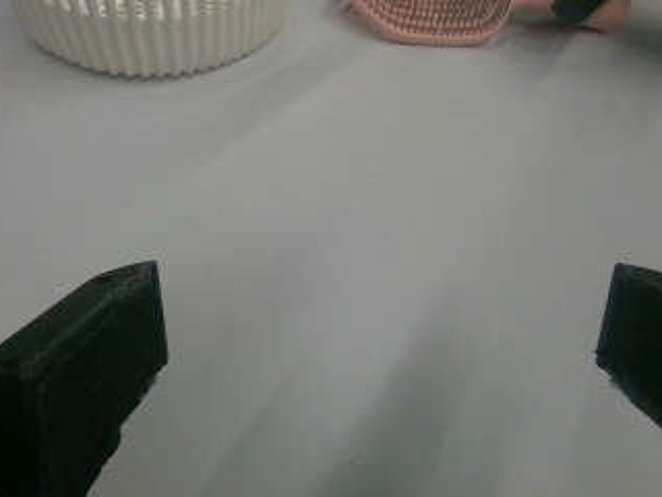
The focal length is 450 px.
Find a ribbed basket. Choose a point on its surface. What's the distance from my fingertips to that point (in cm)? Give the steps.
Where the fingertips would meet: pixel (379, 278), depth ≈ 11.4 cm
Ribbed basket: pixel (121, 36), depth ≈ 20.0 cm
Forward = object depth - fingertip depth = 20.0 - 11.4 = 8.6 cm
Right of the fingertips ≈ -10.9 cm
Down from the fingertips ≈ -10.3 cm
Total distance = √(forward² + right² + down²) = √(8.6² + (-10.9)² + (-10.3)²) = 17.3 cm
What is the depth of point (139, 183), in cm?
18.4
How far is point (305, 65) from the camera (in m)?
0.258
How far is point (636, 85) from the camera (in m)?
0.310
